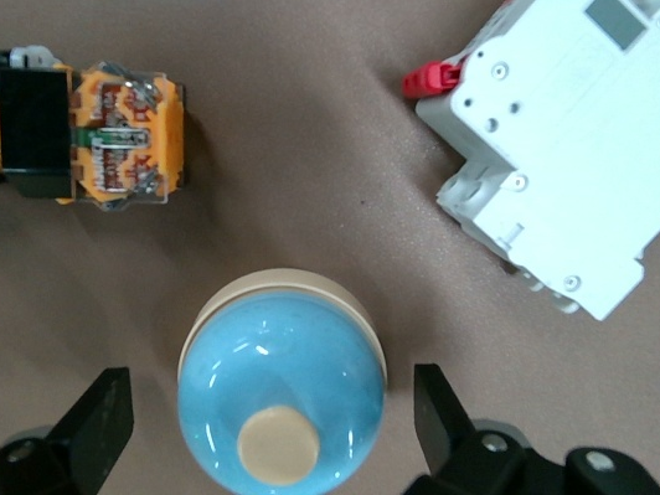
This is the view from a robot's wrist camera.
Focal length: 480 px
If a crop box centered on the white circuit breaker at (561, 135) were slid until it was centered on the orange push-button switch at (53, 135), would it slide left or right?
(a) right
(b) left
b

If the white circuit breaker at (561, 135) tows the orange push-button switch at (53, 135) behind it, which way is the pair heading in the image, right or left?
(a) left
(b) right
b

